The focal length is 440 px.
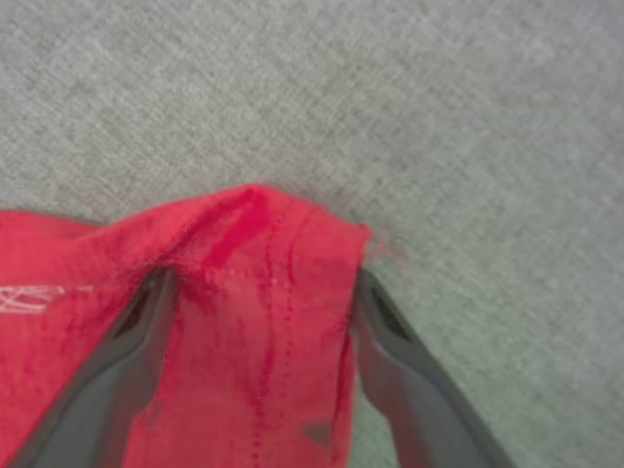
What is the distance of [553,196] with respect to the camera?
0.11m

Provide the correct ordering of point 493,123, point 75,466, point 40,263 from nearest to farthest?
point 75,466 < point 40,263 < point 493,123

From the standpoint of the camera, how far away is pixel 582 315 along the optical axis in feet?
0.37

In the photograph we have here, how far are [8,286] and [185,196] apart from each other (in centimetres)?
4.4

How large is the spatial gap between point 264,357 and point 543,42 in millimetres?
98

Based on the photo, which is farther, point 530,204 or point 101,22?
point 530,204

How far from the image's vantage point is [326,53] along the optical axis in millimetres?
97

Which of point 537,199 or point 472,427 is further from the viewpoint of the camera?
point 537,199

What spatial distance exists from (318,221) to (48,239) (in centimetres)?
5.8

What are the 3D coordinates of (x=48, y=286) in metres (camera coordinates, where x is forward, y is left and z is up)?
(0.087, 0.058, -0.011)

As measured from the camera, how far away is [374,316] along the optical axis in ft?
0.29

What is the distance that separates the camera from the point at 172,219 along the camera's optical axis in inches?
3.52

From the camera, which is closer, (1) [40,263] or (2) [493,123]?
(1) [40,263]

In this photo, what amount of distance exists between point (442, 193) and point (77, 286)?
3.35 inches

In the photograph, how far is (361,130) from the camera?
9.9 cm

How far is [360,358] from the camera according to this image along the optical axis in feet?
0.29

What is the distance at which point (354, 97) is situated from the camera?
0.10 metres

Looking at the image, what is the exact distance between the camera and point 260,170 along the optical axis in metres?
0.09

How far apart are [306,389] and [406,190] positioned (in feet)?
0.17

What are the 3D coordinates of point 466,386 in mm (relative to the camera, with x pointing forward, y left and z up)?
(107, -37, -37)

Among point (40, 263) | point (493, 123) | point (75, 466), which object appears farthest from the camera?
point (493, 123)

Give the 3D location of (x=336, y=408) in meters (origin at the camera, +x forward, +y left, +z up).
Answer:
(0.101, -0.006, -0.041)
